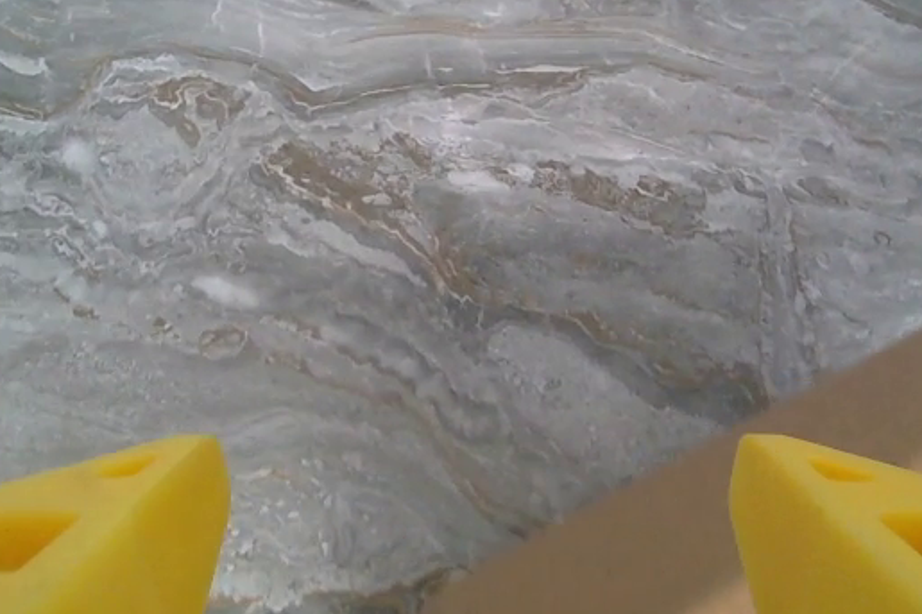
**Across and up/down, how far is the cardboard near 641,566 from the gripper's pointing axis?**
right by 0.039 meters; down by 0.076 meters

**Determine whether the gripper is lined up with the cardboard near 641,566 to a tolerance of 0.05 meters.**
no

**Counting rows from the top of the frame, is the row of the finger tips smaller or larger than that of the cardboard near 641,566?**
smaller

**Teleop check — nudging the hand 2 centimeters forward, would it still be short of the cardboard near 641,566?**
yes

